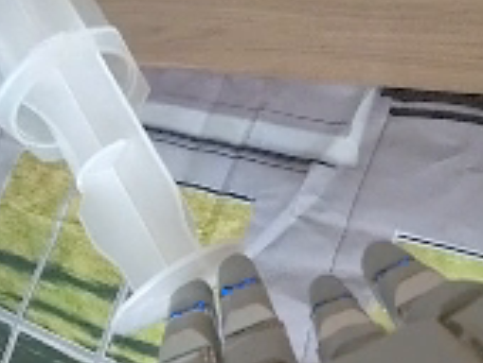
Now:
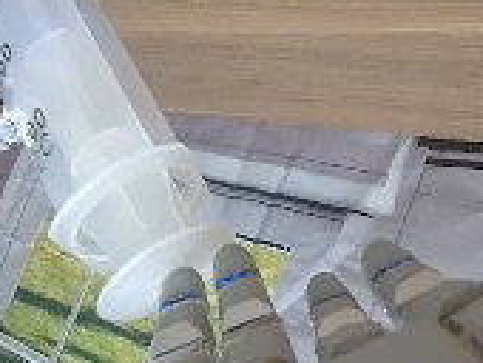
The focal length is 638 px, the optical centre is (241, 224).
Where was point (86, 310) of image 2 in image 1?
[51, 265]
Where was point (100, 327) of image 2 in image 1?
[66, 282]
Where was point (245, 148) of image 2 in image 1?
[210, 101]
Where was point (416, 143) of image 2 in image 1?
[379, 93]
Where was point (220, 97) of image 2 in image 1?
[184, 48]
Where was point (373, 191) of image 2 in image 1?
[336, 141]
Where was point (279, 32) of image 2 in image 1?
out of view
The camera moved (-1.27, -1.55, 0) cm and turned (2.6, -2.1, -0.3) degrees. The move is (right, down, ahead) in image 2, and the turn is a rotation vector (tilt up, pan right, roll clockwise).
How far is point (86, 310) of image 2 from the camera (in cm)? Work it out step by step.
Same point in image 1: (51, 265)
Lens distortion: small, but non-square pixels can throw off triangulation
Estimated depth ≈ 75.2 cm
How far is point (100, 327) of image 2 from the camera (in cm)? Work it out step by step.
Same point in image 1: (66, 282)
Lens distortion: small, but non-square pixels can throw off triangulation
Estimated depth ≈ 72.9 cm
